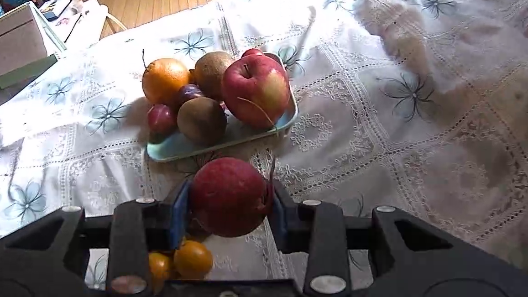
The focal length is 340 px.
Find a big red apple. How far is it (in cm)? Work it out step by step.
Location: (256, 90)
Endpoints: (225, 71), (285, 107)
Span in the image = sqrt((285 - 225)**2 + (107 - 71)**2) = 70 px
Physical span ~ 7.6 cm
Distance = focal length * physical span / span in the image = 340 * 7.6 / 70 = 36.9 cm
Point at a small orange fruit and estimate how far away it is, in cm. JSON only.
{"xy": [192, 258], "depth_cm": 29.7}
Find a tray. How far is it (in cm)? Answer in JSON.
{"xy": [175, 147], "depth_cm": 41.3}
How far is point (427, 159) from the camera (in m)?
0.301
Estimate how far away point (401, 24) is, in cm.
43.0
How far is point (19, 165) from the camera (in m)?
0.445
